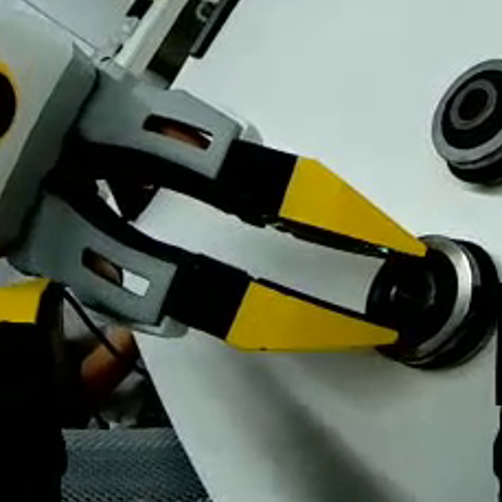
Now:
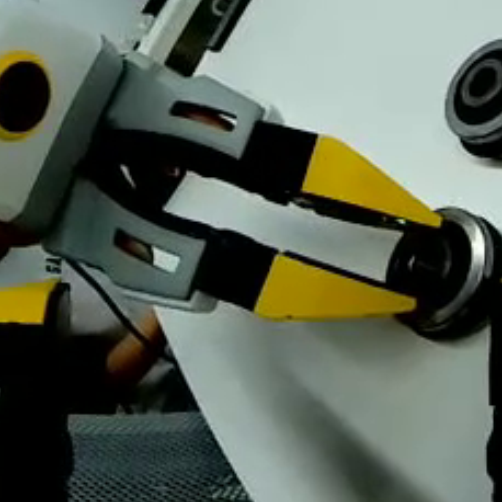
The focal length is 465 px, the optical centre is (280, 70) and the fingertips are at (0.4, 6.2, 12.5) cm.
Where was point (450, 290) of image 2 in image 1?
[435, 322]
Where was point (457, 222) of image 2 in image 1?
[442, 251]
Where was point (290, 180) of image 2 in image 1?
[267, 204]
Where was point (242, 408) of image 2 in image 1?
[216, 431]
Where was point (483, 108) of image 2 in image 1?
[473, 132]
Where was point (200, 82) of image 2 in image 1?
[176, 95]
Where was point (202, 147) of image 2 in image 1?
[175, 165]
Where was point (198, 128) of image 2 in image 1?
[171, 144]
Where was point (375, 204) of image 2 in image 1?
[356, 232]
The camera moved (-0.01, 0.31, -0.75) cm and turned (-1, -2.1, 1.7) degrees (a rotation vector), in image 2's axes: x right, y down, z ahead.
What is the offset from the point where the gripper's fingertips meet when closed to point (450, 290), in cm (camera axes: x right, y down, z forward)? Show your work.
Match in image 1: (435, 322)
Lens distortion: too large to triangulate
Depth by eye ~ 11.8 cm
Right of the camera ~ 4.9 cm
Down from the camera ~ 6.4 cm
From the fingertips = (right, down, depth) - fingertips = (4.9, 6.4, 11.8) - (0.4, 6.2, 12.5) = (4.5, 0.2, -0.7) cm
Between the fingers? maybe
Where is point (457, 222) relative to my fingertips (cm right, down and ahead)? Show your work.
Match in image 1: (442, 251)
Lens distortion: too large to triangulate
Depth by eye ~ 13.2 cm
Right of the camera ~ 5.5 cm
Down from the camera ~ 4.7 cm
From the fingertips = (right, down, depth) - fingertips = (5.5, 4.7, 13.2) - (0.4, 6.2, 12.5) = (5.1, -1.5, 0.7) cm
Between the fingers? no
